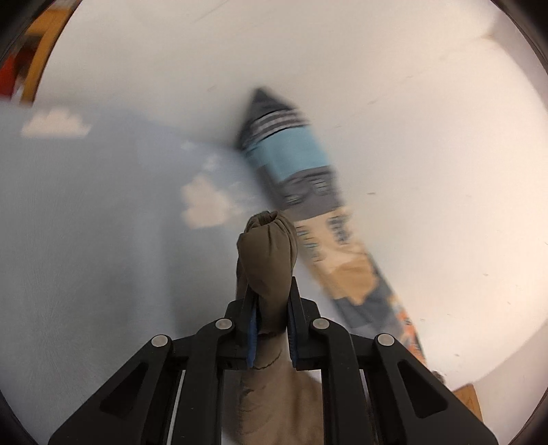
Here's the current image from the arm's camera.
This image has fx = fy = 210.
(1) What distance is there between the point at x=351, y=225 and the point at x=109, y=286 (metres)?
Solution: approx. 0.585 metres
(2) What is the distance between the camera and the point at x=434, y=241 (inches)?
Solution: approx. 30.9 inches
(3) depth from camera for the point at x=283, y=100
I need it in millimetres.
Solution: approx. 512 millimetres
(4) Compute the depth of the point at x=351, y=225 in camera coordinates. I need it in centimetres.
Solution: approx. 58.6 centimetres
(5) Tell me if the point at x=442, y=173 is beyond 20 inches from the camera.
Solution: yes
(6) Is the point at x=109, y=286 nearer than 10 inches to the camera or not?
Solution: yes
